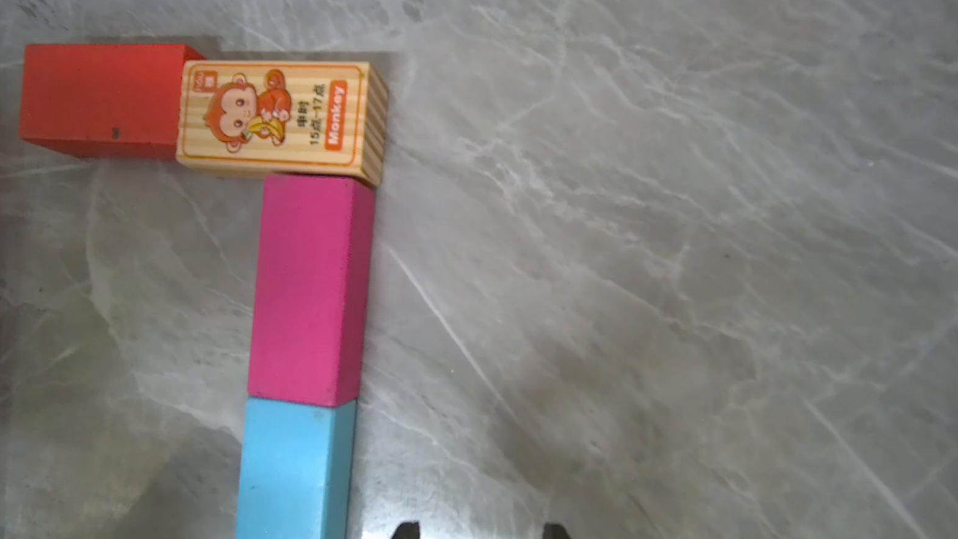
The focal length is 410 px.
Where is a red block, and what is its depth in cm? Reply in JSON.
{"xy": [100, 100], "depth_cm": 13.1}
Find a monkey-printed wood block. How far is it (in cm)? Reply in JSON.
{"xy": [278, 118], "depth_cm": 12.1}
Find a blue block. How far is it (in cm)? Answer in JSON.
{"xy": [294, 506], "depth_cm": 12.0}
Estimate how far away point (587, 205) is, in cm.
12.1
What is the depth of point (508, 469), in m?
0.124
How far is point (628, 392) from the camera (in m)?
0.118
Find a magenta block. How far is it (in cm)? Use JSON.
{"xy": [310, 290], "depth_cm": 11.8}
